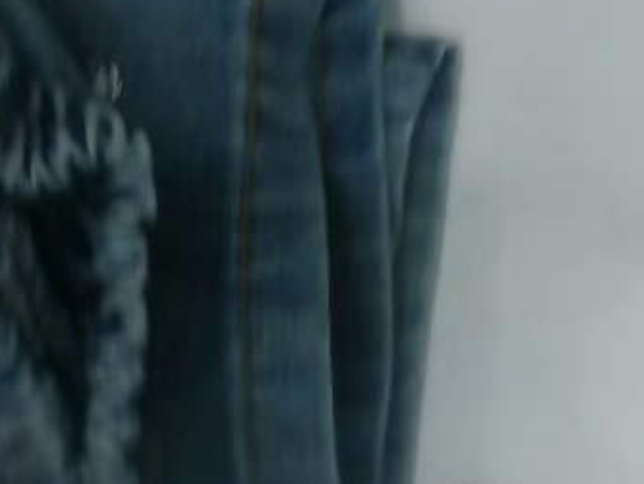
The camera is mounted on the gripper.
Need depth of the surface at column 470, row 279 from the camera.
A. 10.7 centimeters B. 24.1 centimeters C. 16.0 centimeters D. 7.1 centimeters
B
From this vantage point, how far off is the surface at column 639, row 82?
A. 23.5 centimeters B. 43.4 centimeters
A
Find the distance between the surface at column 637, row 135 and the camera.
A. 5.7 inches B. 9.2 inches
B
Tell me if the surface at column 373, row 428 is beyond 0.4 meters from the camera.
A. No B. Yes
A
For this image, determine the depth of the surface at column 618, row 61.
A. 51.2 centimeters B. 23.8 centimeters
B
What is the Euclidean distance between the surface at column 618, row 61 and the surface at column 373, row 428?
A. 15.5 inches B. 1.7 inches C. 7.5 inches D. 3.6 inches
D
